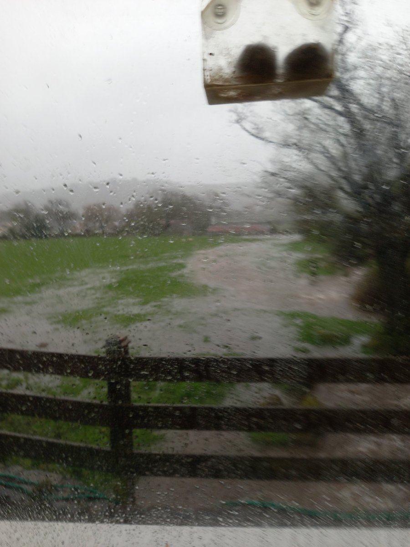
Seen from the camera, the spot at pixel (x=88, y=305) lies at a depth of 4.06 meters.
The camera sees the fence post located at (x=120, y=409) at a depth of 3.99 meters.
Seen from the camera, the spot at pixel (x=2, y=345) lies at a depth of 4.23 meters.
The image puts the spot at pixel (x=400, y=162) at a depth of 3.76 meters.
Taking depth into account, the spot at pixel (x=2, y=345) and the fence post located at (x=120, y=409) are 1.01 meters apart.
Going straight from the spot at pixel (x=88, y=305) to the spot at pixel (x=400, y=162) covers 2.30 meters.
